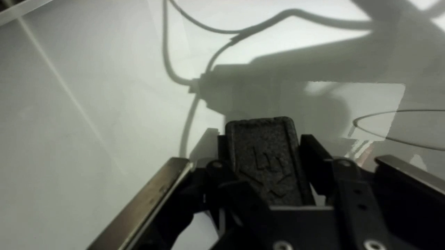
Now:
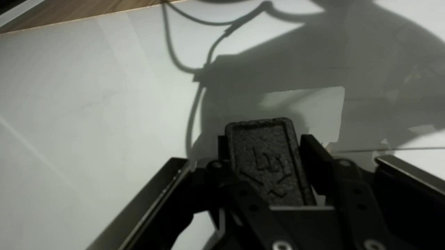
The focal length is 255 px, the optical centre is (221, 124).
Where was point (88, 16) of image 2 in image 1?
out of view
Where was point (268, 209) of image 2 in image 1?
on the gripper
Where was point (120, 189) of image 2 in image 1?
hidden
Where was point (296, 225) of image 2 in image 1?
on the gripper
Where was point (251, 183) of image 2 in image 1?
on the gripper
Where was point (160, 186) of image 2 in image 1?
on the gripper
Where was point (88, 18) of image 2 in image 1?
out of view
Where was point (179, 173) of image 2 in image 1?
on the gripper
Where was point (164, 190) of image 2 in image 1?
on the gripper
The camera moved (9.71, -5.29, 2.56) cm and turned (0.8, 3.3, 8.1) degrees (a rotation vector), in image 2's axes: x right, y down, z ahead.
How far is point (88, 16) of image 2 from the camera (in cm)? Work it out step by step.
In image 1: out of view, so can't triangulate
Depth ≈ 59.7 cm
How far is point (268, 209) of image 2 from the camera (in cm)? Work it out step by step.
In image 1: it moves with the camera, so can't triangulate
Depth ≈ 8.5 cm
